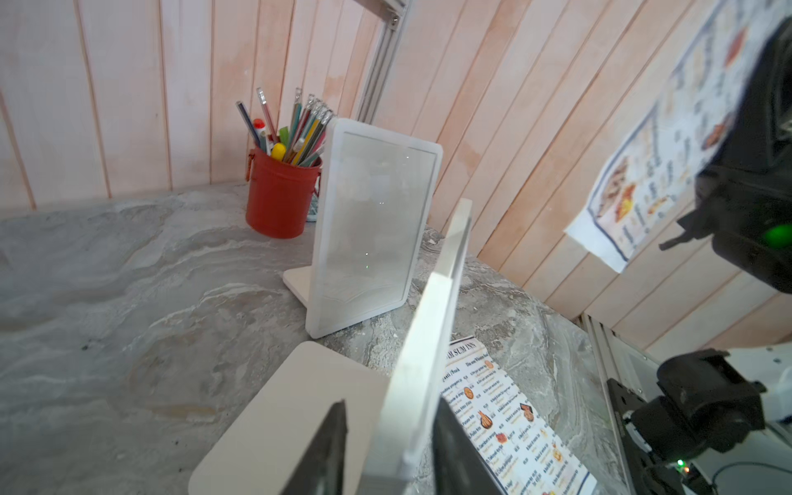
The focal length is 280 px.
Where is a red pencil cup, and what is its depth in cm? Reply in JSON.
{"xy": [281, 184], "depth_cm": 38.0}
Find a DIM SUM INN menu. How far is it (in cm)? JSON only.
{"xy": [532, 463], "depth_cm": 31.0}
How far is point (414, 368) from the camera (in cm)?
7.7
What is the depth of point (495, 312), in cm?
52.7
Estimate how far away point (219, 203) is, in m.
0.435
